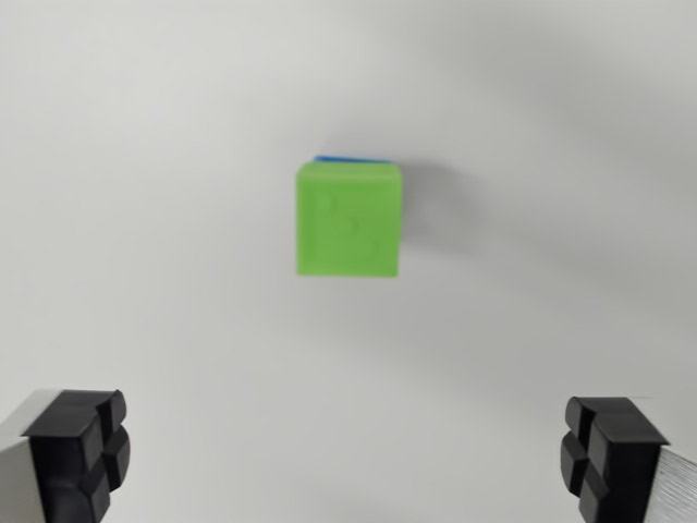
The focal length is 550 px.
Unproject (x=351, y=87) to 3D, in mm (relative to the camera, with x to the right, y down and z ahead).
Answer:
(-3, -115, 362)

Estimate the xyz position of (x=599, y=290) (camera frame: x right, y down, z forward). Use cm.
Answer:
(17.6, 2.0, 40.0)

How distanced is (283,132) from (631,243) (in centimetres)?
25.4

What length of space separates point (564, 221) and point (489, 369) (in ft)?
0.40

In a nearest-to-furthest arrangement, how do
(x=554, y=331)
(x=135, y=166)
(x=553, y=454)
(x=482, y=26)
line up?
(x=482, y=26) < (x=135, y=166) < (x=554, y=331) < (x=553, y=454)

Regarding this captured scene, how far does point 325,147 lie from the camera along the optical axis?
0.37 m

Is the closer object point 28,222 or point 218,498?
point 28,222

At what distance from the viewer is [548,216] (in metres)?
0.39

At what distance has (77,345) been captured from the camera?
0.41 m

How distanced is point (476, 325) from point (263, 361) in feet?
0.53

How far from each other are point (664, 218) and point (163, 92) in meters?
0.35

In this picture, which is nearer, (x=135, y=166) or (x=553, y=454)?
(x=135, y=166)

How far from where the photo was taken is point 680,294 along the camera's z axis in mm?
401

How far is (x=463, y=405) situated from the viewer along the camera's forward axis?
427 mm

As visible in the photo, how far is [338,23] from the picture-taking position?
350 millimetres

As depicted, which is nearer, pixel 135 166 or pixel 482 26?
pixel 482 26

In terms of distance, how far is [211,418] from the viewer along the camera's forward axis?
1.412 feet

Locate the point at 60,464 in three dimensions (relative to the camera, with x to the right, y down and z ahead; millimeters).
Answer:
(-50, 34, 94)

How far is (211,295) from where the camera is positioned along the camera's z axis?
1.319 feet

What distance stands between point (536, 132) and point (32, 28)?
0.33 m

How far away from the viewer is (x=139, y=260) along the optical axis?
0.40m

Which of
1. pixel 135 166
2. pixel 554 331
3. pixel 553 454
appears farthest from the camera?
pixel 553 454

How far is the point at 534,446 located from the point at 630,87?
0.892 feet
